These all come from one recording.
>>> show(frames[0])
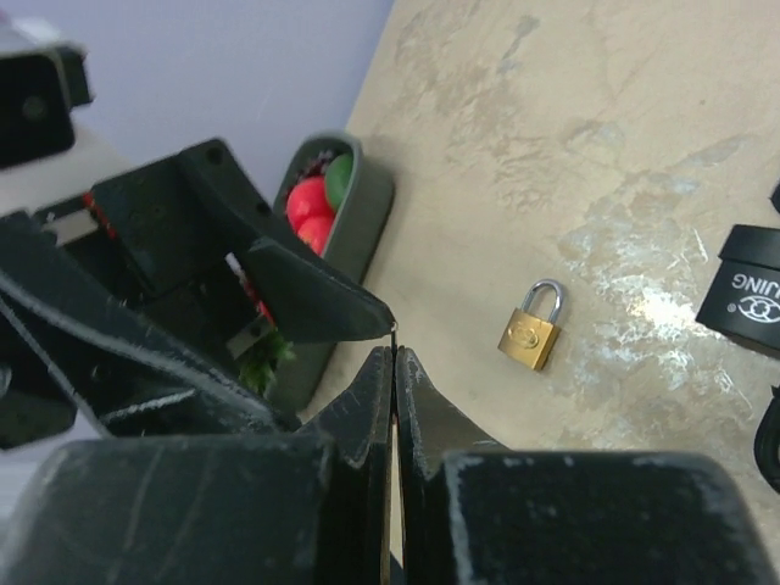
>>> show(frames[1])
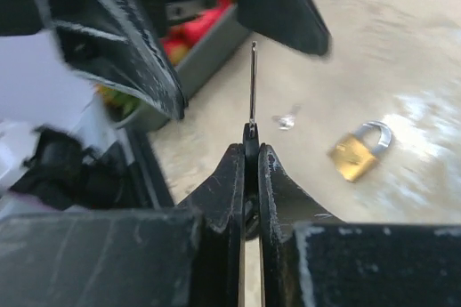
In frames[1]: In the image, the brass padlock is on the right.
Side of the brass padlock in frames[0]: right.
